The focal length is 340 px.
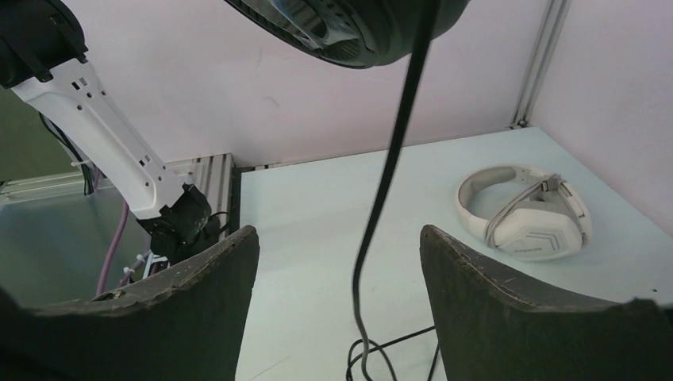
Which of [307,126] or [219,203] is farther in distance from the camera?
[307,126]

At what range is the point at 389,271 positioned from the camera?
1.758 ft

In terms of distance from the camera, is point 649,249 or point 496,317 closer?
point 496,317

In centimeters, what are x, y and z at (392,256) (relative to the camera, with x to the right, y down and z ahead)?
(8.6, 10.7, 55.8)

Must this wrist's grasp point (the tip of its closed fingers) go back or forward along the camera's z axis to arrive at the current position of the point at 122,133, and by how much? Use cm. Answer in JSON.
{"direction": "forward", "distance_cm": 25.4}

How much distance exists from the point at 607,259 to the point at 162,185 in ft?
2.187

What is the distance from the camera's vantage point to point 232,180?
739mm

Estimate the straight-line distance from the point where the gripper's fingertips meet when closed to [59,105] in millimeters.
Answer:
374

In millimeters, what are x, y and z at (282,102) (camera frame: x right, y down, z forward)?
(-125, -192, 744)

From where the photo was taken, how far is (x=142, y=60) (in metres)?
0.638

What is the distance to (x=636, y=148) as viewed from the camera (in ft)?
1.943

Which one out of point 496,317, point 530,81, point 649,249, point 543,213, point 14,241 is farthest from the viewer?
point 530,81

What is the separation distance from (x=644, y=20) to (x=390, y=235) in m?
0.543

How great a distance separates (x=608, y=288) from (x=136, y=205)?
668mm

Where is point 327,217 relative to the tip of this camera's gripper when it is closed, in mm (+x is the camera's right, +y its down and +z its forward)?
(-21, 32, 483)

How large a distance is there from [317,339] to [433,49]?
61.3cm

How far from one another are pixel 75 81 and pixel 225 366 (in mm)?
392

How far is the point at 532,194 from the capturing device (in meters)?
0.524

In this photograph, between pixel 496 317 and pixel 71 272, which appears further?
pixel 71 272

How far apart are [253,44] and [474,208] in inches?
20.44

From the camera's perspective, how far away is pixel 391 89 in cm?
77.0

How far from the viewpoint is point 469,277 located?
0.297ft

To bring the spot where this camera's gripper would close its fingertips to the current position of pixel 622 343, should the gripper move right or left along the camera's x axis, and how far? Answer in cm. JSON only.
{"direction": "right", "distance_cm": 3.9}

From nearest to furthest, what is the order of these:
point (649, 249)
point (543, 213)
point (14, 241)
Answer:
point (543, 213) < point (649, 249) < point (14, 241)

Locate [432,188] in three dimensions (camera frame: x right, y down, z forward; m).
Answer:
(0.183, -0.005, 0.675)

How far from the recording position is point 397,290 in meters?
0.511

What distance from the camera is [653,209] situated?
57.9 centimetres
